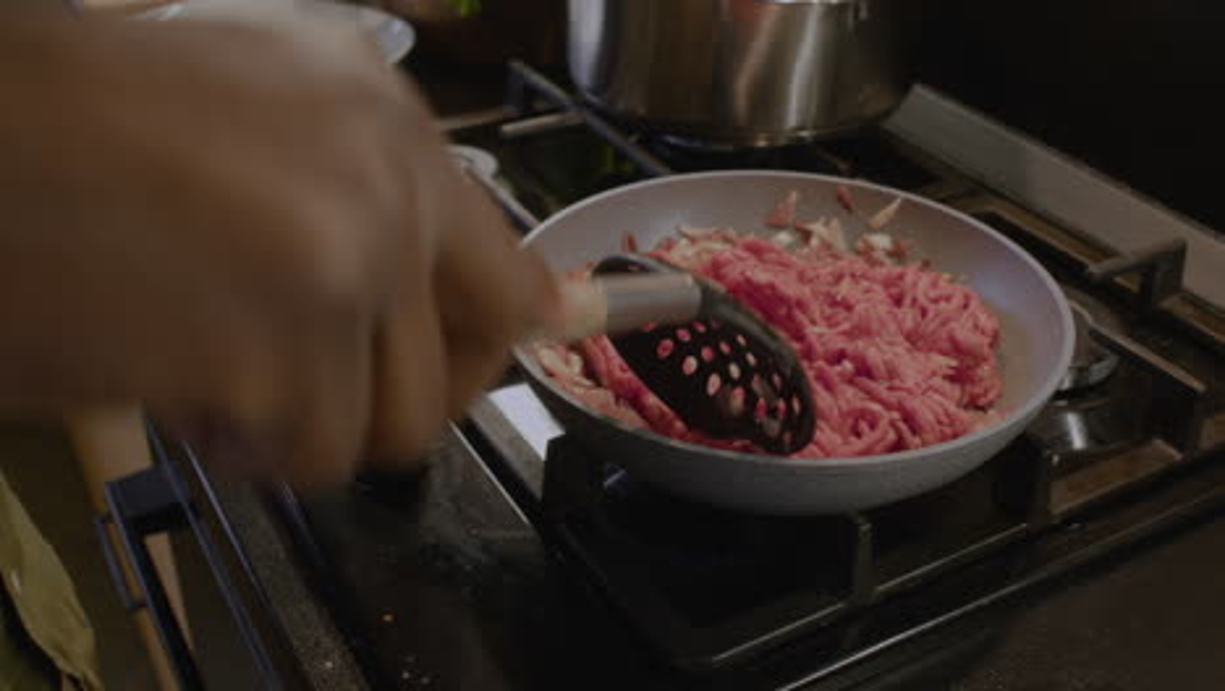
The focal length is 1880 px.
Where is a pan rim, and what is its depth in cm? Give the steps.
Location: (823, 461)
Edges: (519, 346), (1069, 357)
Size in the image = √((1069 - 519)² + (357 - 346)²) = 550 px
True size ≈ 25.9 cm
Distance = focal length · true size / size in the image = 1880 · 25.9 / 550 = 88.5 cm
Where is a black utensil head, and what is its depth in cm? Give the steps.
Location: (721, 367)
Edges: (595, 270), (810, 438)
Size in the image = √((810 - 595)² + (438 - 270)²) = 273 px
True size ≈ 12.9 cm
Distance = focal length · true size / size in the image = 1880 · 12.9 / 273 = 88.8 cm
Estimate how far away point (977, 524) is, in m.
0.925
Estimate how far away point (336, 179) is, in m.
0.609
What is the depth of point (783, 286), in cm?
99.3
